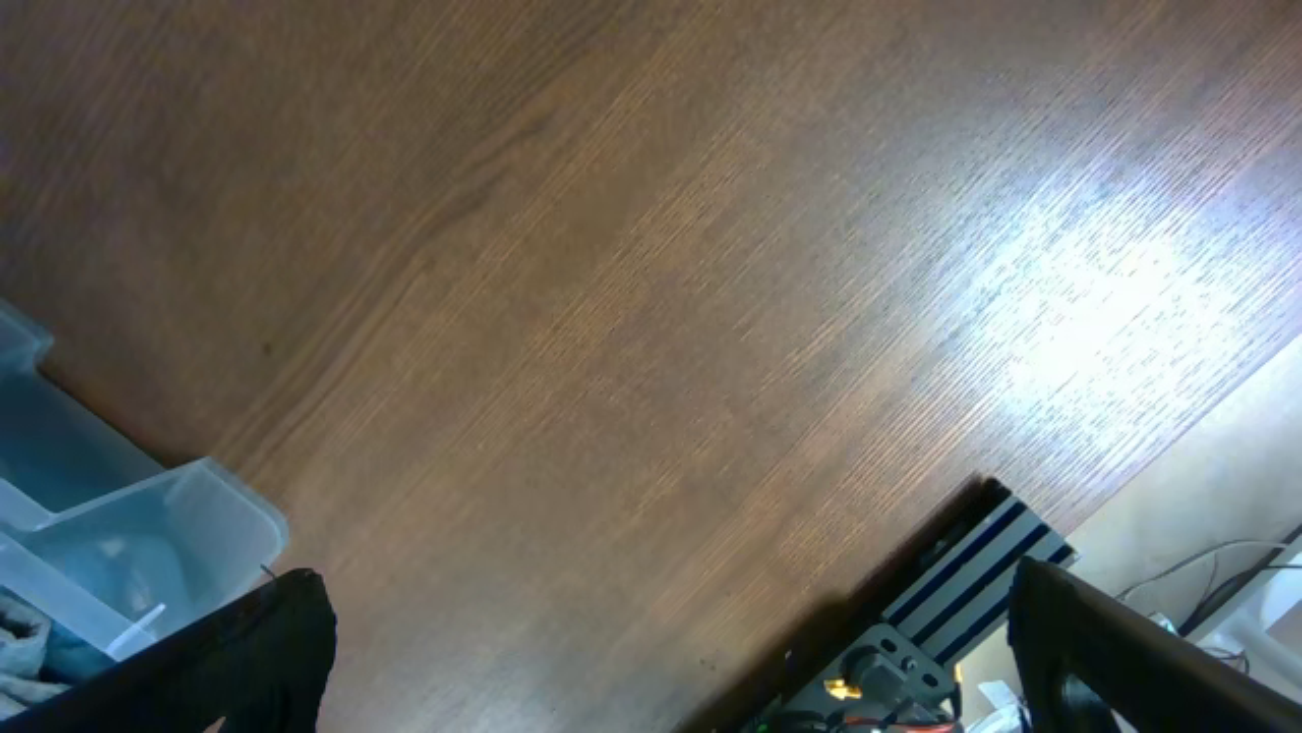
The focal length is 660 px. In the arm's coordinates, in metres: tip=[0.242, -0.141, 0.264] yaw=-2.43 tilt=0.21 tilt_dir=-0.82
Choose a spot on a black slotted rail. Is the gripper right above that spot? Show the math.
Black slotted rail: at (977, 571)
Where the gripper would land: (652, 320)
Gap right in the image ≈ 0.188 m
Gap up in the image ≈ -0.142 m
Image right, in the arm's axes = (cos(yaw), sin(yaw)) = (cos(-2.43), sin(-2.43)) = (-0.757, -0.653)
Image up, in the arm's axes = (-sin(yaw), cos(yaw)) = (0.653, -0.757)
Move = gap right * image right + gap up * image up = 0.188 * (-0.757, -0.653) + (-0.142) * (0.653, -0.757) = (-0.235, -0.015) m
Goal = tip + move = (0.242, -0.141) + (-0.235, -0.015) = (0.007, -0.156) m
Length of the move = sqrt((-0.235)^2 + (-0.015)^2) = 0.235 m
Lined up (within 0.02 m)? 0.235 >= 0.02, so no
